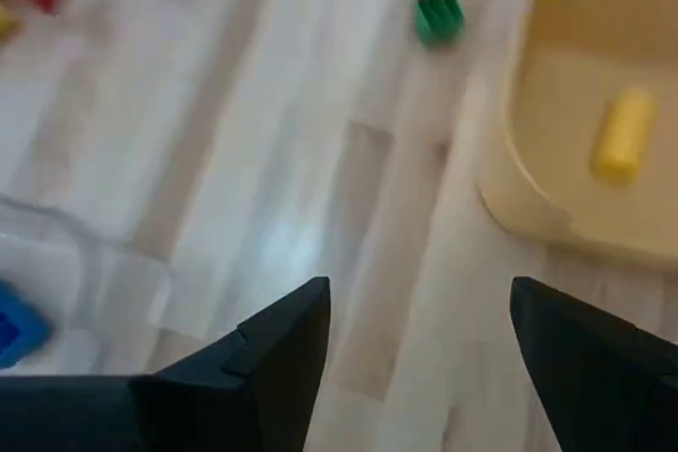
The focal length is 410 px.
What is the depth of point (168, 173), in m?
0.294
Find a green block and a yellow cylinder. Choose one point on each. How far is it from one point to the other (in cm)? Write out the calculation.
Green block: pixel (435, 29), depth ≈ 30.4 cm
Yellow cylinder: pixel (633, 108), depth ≈ 29.3 cm
Offset across the image ≈ 15.6 cm
Depth offset = 30.4 - 29.3 = 1.1 cm
Straight-line distance = sqrt(offset across the image^2 + depth offset^2) = sqrt(15.6^2 + 1.1^2) = 15.6 cm
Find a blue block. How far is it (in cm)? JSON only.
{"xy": [14, 330], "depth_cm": 25.4}
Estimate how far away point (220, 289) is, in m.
0.282
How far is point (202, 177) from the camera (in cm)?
29.5
